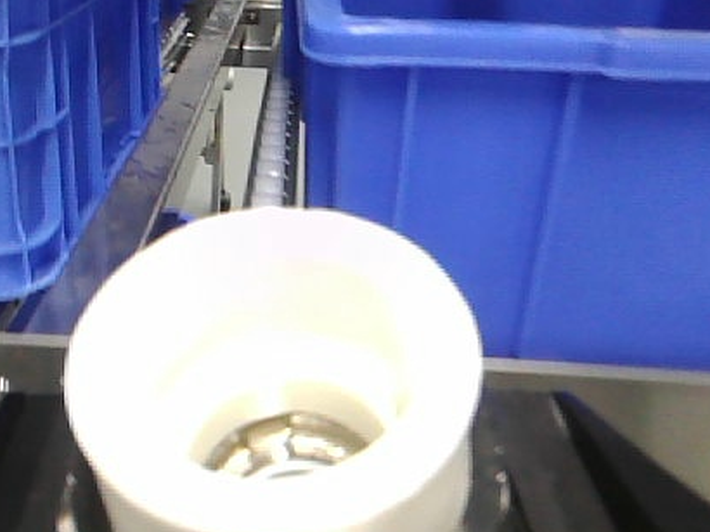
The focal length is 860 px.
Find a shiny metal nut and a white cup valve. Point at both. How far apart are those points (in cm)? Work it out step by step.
Shiny metal nut: pixel (286, 446), depth ≈ 10.0 cm
White cup valve: pixel (272, 354), depth ≈ 10.8 cm
Offset across the image ≈ 1.0 cm
Depth offset = 10.8 − 10.0 = 0.8 cm
Distance = √(offset across the image² + depth offset²) = √(1.0² + 0.8²) = 1.3 cm
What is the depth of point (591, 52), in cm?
34.5
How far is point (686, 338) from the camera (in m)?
0.41
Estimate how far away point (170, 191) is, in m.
0.61
